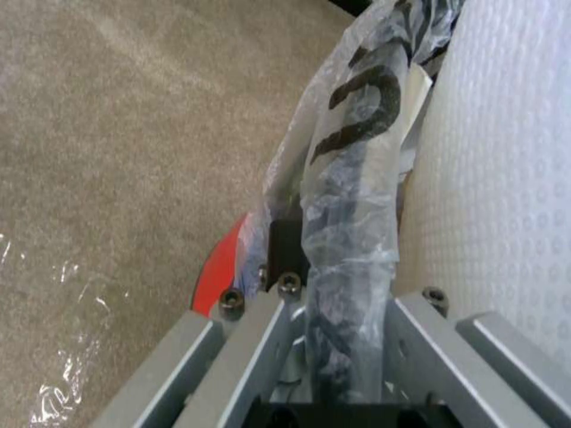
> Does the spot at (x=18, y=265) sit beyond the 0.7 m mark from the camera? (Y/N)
N
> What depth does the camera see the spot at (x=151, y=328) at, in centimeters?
36.3
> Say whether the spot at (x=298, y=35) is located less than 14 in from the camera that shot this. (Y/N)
N
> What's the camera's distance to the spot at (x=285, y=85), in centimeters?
60.8
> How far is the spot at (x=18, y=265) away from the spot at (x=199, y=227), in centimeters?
21.1
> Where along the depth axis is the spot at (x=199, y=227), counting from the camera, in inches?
17.0
